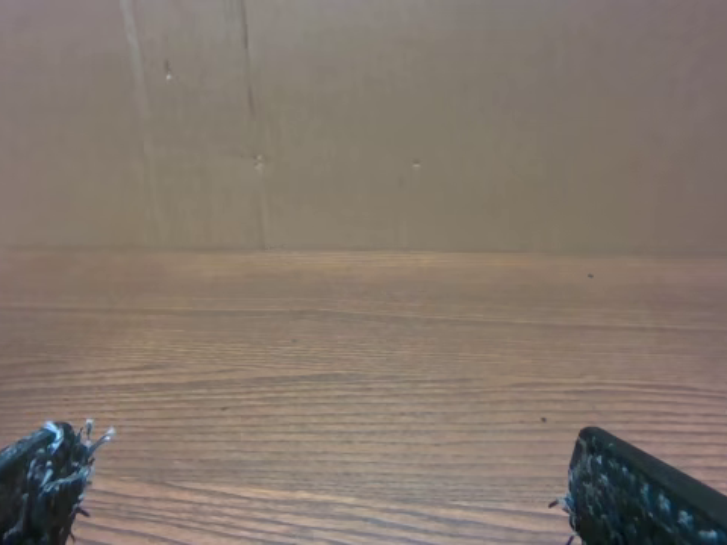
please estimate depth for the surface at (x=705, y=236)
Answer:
The depth is 61.6 cm.
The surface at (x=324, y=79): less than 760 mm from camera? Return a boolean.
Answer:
True
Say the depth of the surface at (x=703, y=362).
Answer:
The camera is 42.4 cm from the surface at (x=703, y=362).
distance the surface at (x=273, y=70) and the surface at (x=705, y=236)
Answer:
That's roughly 55.3 cm.
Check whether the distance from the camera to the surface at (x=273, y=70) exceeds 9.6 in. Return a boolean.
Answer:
True
